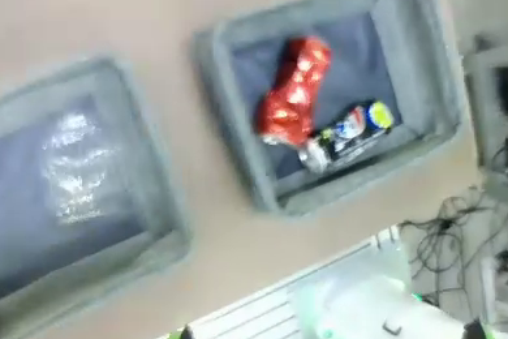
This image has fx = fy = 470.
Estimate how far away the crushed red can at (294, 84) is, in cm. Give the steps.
True span ≈ 12.0 cm
Endpoints: (279, 143), (307, 38)
Span in pixels = √((307 - 279)² + (143 - 38)²) = 109 px
Depth = focal length × true span / span in pixels = 470 × 12.0 / 109 = 51.7 cm
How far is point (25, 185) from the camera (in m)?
0.432
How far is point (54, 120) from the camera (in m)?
0.432
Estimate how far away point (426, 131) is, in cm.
62.4
